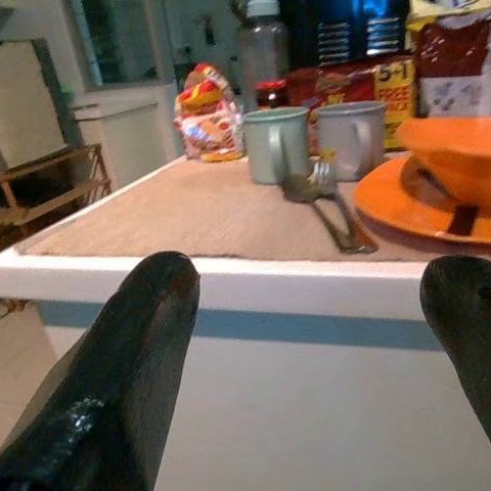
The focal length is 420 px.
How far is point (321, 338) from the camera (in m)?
0.318
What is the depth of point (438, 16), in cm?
55.8
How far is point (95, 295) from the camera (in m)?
0.341
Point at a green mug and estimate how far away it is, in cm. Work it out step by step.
Pixel: (275, 132)
Edge pixels: (247, 147), (307, 144)
Size in the image = sqrt((307 - 247)**2 + (147 - 144)**2) = 60 px
True size ~ 7.2 cm
Depth = focal length * true size / size in the image = 420 * 7.2 / 60 = 50.4 cm
